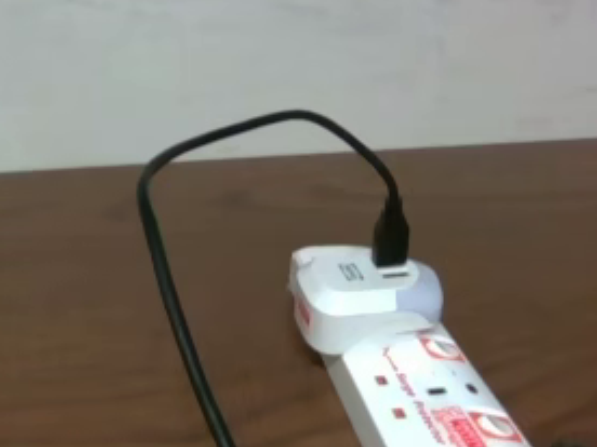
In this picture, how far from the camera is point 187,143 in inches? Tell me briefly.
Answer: The image puts point 187,143 at a depth of 23.7 in.
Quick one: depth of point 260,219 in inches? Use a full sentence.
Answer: The distance from the camera to point 260,219 comes out to 20.8 in.
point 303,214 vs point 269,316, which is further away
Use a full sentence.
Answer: Of point 303,214 and point 269,316, the more remote from the camera is point 303,214.
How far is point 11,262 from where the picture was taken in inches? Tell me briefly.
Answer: The z-distance from the camera to point 11,262 is 17.9 in.
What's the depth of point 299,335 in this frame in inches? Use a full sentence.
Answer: From the viewpoint of this photo, point 299,335 is 15.8 in away.
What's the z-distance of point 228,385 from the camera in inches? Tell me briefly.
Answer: Point 228,385 sits 14.2 in from the camera.
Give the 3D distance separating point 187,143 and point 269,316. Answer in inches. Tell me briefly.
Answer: From point 187,143 to point 269,316 it is 9.3 in.
